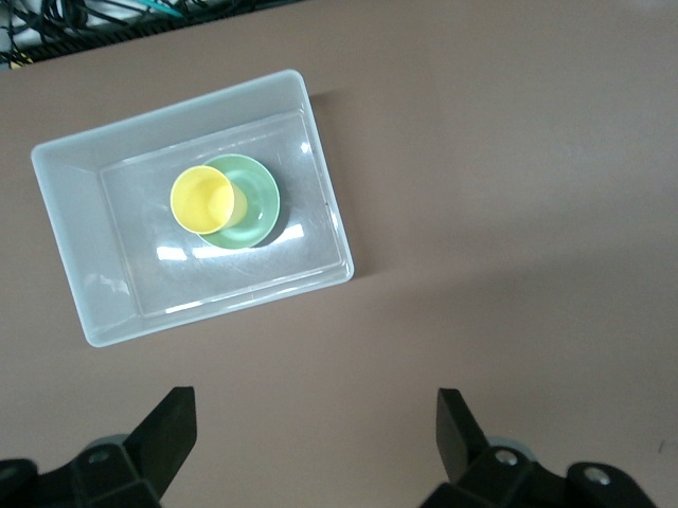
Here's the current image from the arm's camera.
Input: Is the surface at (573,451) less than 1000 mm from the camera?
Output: yes
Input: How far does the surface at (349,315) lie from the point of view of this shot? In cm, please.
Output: The depth is 55.7 cm.
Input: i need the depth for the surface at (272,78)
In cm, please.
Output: Around 44.6 cm.
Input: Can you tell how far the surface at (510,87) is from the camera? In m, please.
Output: It's about 0.533 m away.
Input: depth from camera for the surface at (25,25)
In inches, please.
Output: 21.8 in or so.
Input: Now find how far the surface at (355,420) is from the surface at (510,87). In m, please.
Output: About 0.492 m.
